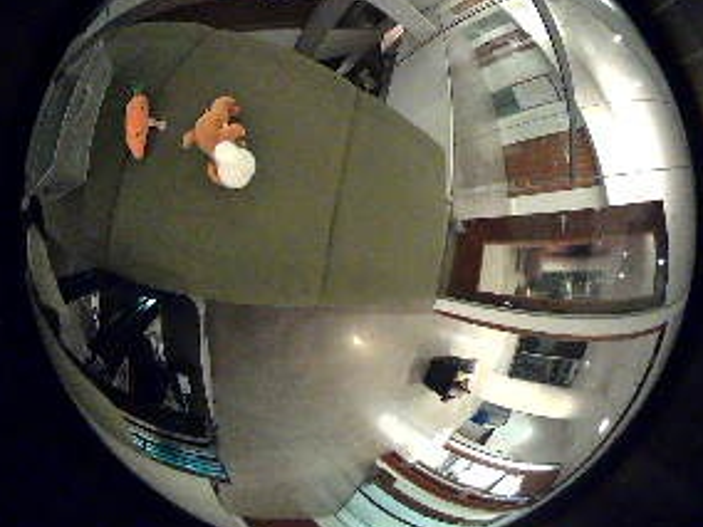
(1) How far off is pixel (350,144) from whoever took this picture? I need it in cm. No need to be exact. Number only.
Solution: 49
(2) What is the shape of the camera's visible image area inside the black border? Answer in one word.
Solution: Round
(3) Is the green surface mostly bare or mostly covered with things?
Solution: Mostly bare
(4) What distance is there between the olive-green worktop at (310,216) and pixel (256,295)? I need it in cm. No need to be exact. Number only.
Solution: 24
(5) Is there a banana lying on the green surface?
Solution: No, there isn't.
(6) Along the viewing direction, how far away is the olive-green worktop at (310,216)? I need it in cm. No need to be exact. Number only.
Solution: 46
